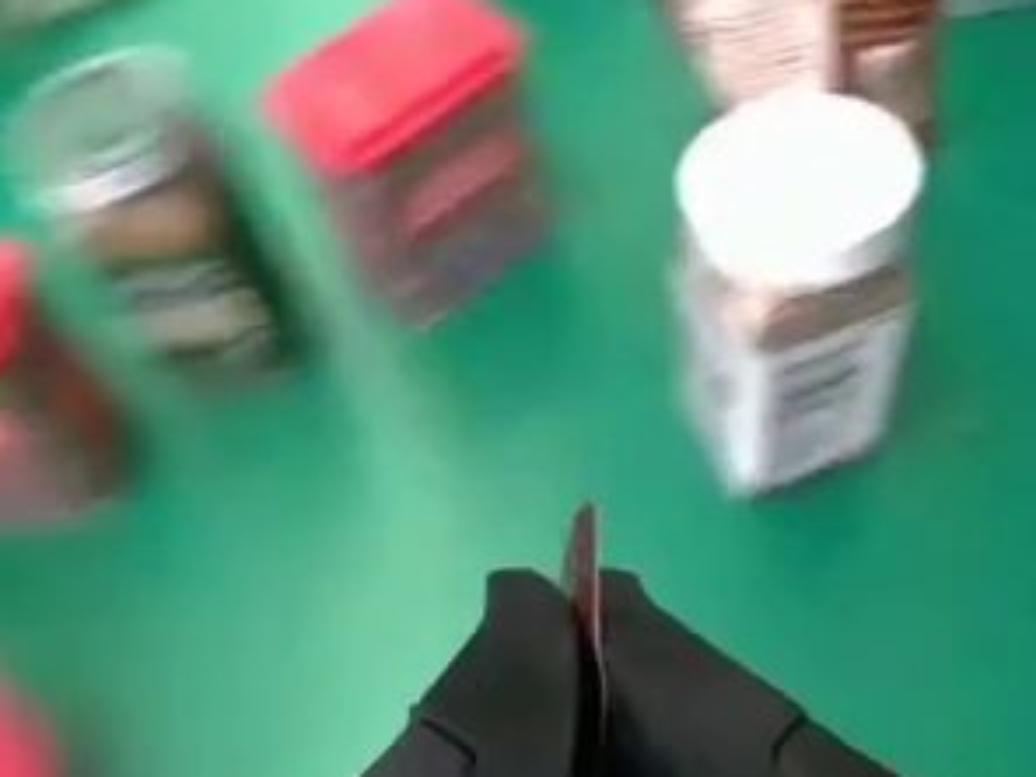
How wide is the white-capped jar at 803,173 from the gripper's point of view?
Around 0.055 metres, I'd say.
